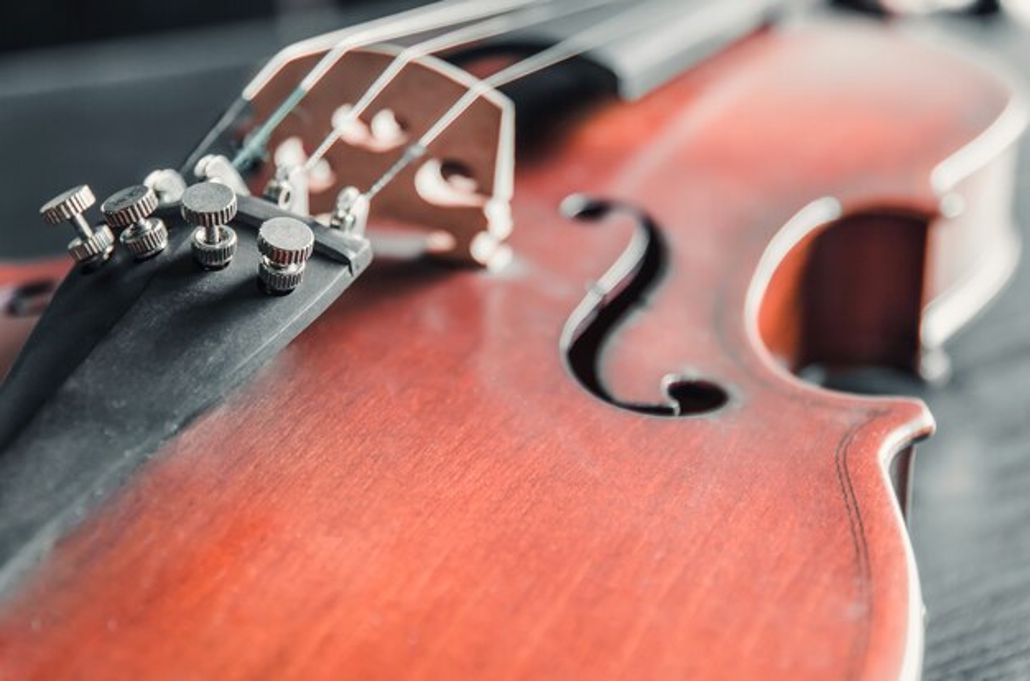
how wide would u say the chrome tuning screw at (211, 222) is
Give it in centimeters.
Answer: About 0.6 centimeters
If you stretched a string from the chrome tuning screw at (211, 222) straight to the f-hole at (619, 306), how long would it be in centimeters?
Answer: About 7.2 centimeters
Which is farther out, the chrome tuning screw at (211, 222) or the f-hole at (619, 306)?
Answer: The f-hole
